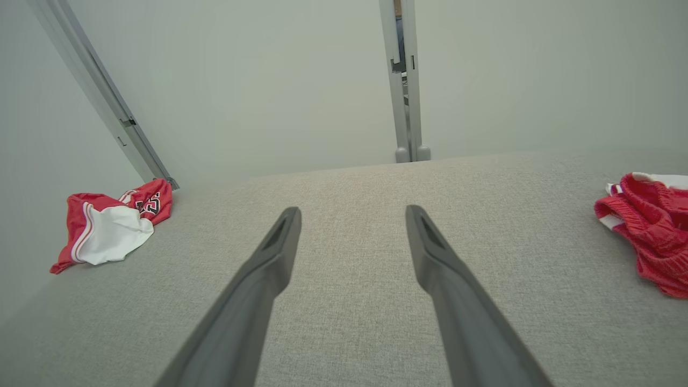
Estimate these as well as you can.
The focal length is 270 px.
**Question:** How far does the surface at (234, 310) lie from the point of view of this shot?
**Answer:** About 65 mm

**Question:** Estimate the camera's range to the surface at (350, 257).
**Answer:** About 314 mm

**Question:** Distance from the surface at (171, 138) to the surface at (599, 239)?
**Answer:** About 1229 mm

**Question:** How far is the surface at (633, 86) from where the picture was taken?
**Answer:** About 617 mm

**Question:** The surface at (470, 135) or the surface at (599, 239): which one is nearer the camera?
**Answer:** The surface at (599, 239)

